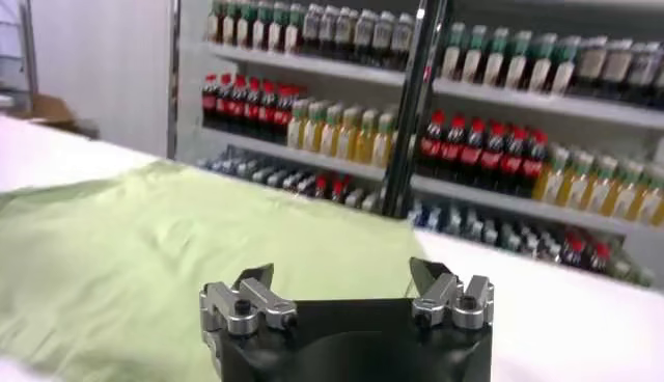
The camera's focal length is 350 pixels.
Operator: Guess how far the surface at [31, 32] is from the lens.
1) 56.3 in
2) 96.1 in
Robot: 2
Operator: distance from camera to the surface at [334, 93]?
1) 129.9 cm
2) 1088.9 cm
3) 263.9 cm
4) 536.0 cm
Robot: 1
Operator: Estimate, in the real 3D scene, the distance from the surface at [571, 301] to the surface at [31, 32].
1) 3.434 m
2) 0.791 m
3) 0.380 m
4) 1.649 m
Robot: 1
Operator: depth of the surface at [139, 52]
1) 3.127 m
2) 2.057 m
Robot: 2
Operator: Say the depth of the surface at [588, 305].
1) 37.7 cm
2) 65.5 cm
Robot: 1
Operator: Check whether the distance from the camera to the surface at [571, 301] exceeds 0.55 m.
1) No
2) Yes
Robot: 1
